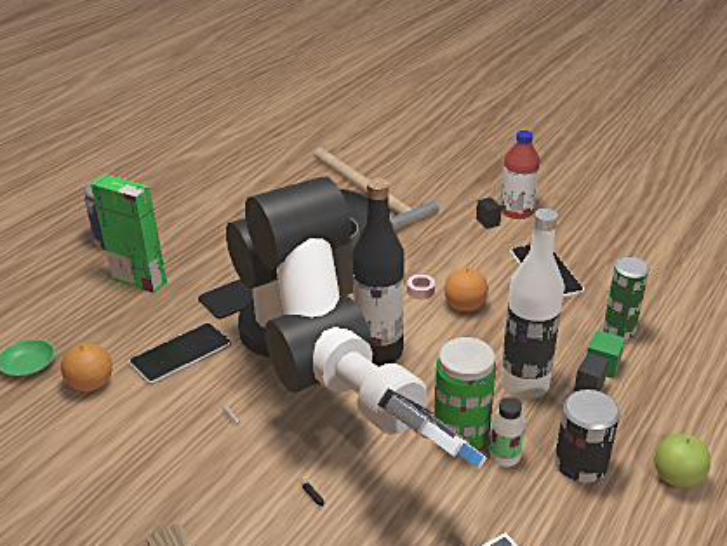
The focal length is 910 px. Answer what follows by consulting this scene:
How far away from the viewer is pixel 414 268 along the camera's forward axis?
1615 mm

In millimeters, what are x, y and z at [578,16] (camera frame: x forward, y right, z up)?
(2621, 622, 743)

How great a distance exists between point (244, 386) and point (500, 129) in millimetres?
966

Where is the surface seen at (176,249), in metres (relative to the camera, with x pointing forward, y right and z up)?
(1.672, -0.335, 0.042)

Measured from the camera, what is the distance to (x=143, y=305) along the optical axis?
5.054 feet

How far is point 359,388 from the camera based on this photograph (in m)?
1.134

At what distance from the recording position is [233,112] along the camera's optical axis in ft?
6.957

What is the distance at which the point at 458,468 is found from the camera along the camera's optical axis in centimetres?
123.3

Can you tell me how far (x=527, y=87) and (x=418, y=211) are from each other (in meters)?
0.677

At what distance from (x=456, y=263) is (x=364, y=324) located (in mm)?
456

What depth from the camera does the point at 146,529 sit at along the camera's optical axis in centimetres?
116.4

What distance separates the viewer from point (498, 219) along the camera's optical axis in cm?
171.6

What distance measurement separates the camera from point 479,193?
182.2 cm

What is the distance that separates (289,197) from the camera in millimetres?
1219

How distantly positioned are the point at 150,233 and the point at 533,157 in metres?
0.697

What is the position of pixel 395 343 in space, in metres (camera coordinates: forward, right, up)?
(1.394, 0.050, -0.108)
